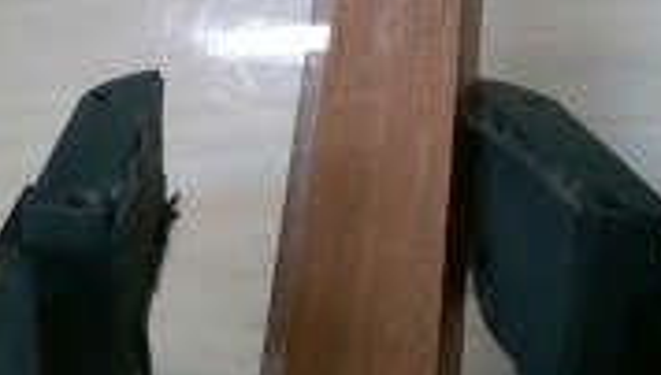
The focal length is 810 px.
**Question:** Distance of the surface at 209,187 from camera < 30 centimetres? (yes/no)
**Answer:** yes

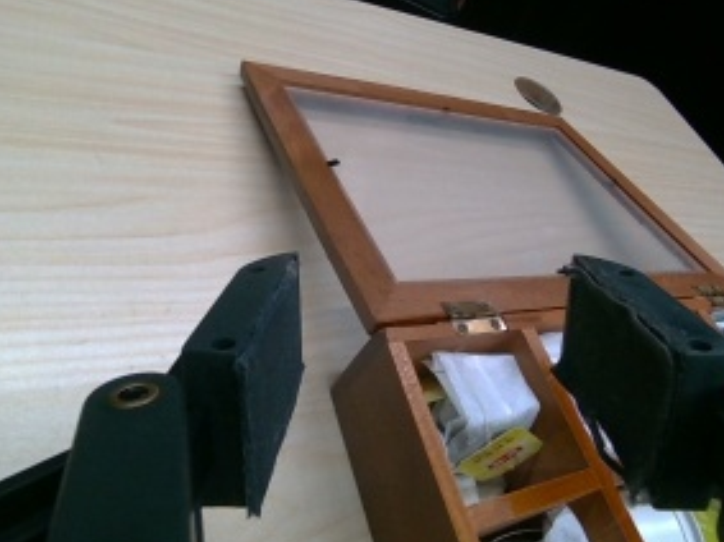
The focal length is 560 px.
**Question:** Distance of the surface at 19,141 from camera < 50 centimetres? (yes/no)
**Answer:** yes

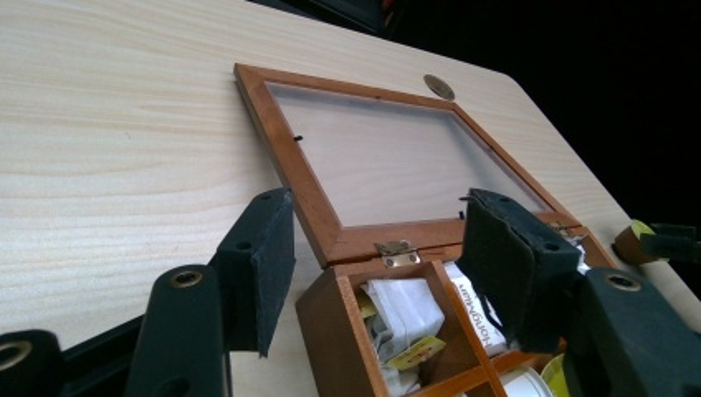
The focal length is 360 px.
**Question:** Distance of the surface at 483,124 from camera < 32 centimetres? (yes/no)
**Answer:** no

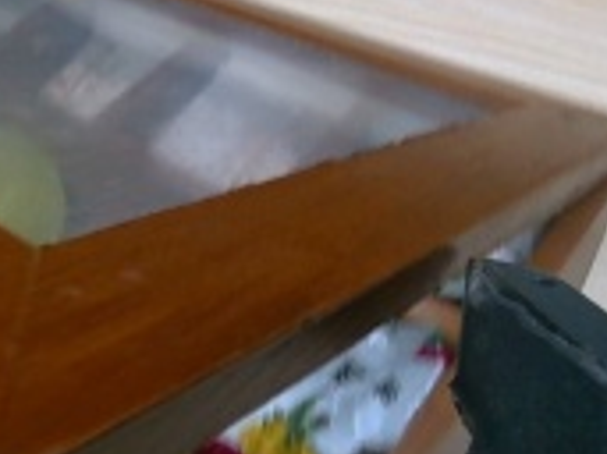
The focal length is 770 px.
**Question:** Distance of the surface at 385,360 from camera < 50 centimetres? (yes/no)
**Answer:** yes

